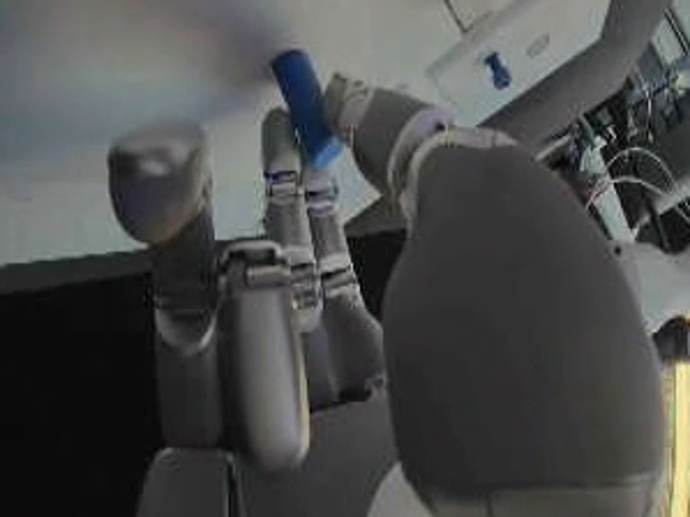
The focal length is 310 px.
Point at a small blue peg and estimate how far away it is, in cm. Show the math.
Location: (301, 105)
Opposite edges: (286, 52), (326, 161)
Apparent size = sqrt((326 - 286)**2 + (161 - 52)**2) = 116 px
Real size ~ 4.1 cm
Depth = focal length * real size / apparent size = 310 * 4.1 / 116 = 11.0 cm
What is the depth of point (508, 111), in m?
0.345
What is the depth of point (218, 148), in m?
0.155
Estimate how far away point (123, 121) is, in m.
0.100
